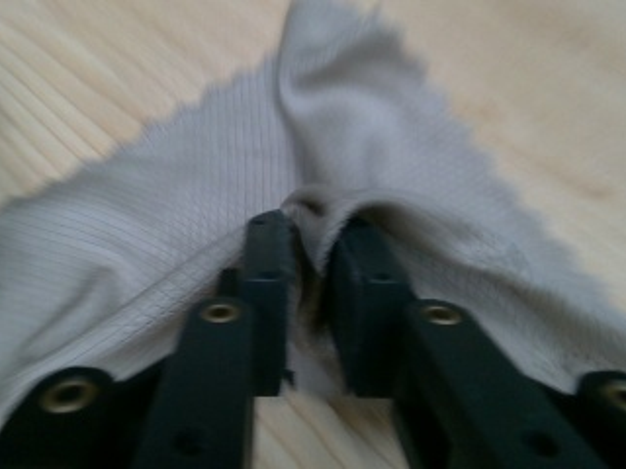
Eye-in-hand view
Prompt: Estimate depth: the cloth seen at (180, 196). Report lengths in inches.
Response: Looks like 5.9 inches.

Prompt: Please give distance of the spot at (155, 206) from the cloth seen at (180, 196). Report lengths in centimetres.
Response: Around 1.0 centimetres.

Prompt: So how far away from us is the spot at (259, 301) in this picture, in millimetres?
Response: The depth is 78 millimetres.

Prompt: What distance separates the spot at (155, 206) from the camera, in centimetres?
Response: 14.7 centimetres, roughly.

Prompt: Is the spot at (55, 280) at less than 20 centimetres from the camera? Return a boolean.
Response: true

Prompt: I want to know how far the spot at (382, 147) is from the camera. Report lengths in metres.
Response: Looks like 0.163 metres.

